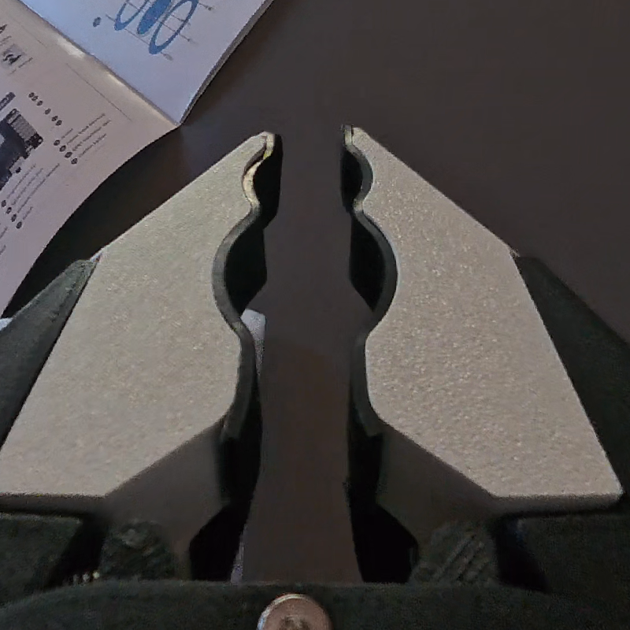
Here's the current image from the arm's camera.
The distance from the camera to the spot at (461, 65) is 182 mm.
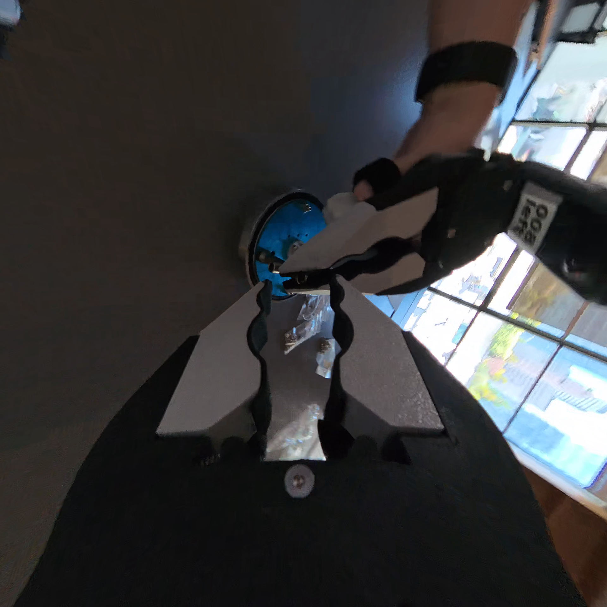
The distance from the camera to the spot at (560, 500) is 2122 mm.
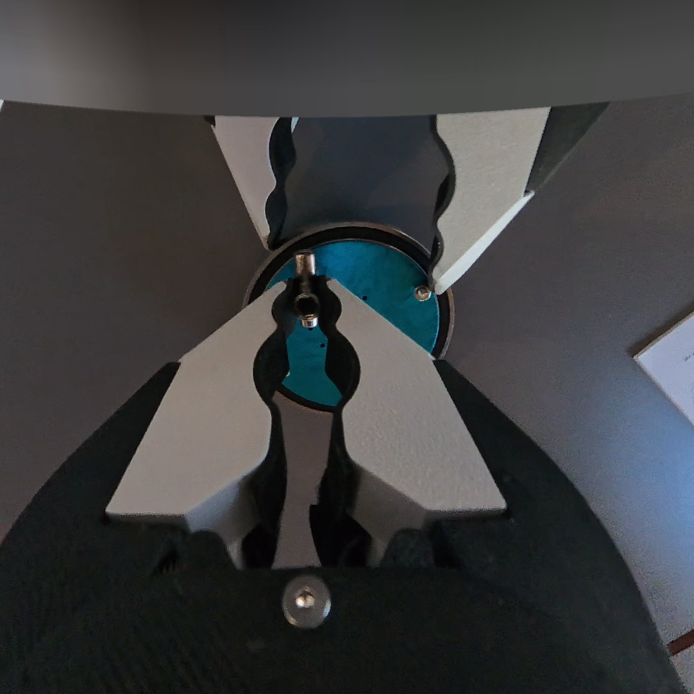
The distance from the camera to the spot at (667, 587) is 347 mm.
